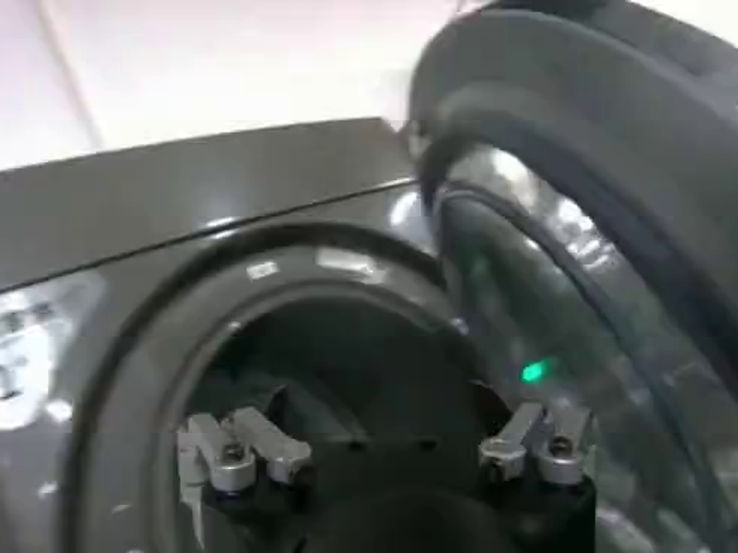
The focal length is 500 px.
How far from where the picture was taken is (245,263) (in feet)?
1.823

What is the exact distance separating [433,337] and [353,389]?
0.385ft

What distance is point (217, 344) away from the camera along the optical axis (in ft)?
1.635

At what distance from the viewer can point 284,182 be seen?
2.116 ft

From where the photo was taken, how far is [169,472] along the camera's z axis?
427mm

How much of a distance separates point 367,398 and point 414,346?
0.285 ft

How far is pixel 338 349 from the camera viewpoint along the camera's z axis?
1.946 feet

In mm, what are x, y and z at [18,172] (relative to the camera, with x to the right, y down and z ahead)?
(-353, -105, 488)

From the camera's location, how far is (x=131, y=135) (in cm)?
156.3

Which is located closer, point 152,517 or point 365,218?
point 152,517

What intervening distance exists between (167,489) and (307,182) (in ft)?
1.325

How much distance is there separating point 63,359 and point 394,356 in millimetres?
354

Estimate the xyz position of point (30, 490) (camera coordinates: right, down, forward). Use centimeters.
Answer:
(-27.2, 17.2, 38.8)

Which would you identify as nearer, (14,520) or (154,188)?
(14,520)

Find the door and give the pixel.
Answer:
(632, 287)

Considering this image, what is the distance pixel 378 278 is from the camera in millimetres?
625

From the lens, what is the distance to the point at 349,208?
0.670 meters
